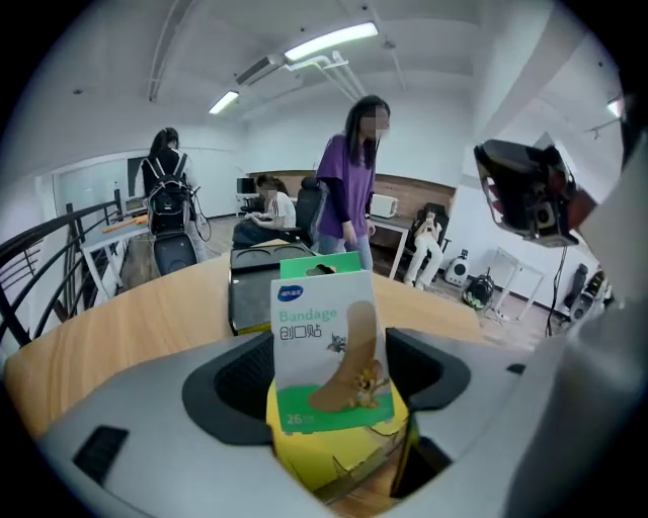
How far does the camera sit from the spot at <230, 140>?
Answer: 3650 mm
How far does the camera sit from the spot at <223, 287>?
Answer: 416 mm
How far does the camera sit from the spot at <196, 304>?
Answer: 337 mm
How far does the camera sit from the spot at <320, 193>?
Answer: 1573 mm
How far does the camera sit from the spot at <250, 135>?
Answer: 3743 mm
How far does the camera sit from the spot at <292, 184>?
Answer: 3633 mm
